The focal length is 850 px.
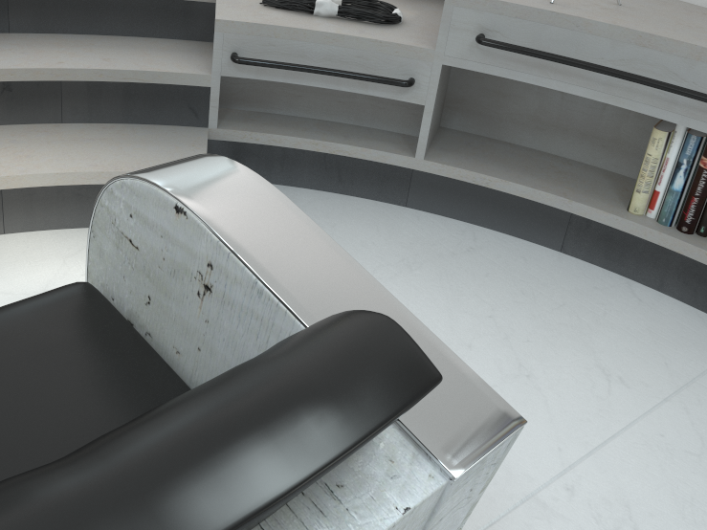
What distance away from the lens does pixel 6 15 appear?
2605 mm

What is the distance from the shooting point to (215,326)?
1.17 meters

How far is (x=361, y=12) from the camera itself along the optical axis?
263 cm

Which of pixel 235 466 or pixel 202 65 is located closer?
pixel 235 466

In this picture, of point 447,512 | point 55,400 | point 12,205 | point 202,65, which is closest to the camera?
point 447,512

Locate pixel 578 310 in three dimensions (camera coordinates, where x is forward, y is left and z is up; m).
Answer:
(2.33, -0.61, -0.12)

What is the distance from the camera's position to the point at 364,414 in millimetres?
766

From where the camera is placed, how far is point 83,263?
2.18 metres

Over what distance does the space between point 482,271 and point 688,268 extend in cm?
56

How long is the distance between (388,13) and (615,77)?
74cm

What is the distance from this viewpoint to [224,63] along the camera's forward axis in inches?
99.6

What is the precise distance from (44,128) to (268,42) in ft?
2.34

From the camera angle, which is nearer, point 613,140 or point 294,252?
point 294,252

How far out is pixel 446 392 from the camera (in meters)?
1.03

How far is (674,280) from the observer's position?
2.44 metres

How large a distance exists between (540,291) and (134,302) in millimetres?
1382

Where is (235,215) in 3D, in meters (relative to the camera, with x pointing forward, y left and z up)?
(1.15, 0.16, 0.07)

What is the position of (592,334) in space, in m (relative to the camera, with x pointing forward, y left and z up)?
(2.24, -0.62, -0.18)

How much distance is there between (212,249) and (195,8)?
1.87 metres

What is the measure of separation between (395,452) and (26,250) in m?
1.56

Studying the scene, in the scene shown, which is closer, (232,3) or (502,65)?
(502,65)

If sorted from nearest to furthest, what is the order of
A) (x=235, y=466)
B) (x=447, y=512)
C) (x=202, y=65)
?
(x=235, y=466) < (x=447, y=512) < (x=202, y=65)

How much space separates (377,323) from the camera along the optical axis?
2.86 ft
